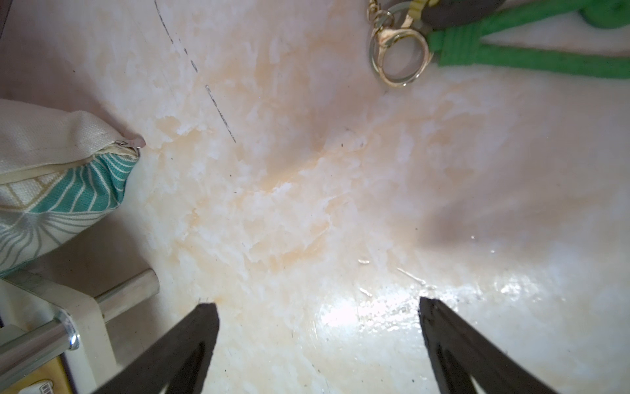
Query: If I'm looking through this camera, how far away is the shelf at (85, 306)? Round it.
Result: 0.18 meters
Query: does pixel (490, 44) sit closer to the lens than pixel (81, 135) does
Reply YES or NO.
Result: YES
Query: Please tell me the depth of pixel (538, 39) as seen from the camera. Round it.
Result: 0.09 meters
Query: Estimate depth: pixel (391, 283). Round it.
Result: 0.13 meters
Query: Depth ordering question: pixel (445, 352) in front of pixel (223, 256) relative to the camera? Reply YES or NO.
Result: YES
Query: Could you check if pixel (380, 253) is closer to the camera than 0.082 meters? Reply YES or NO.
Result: NO
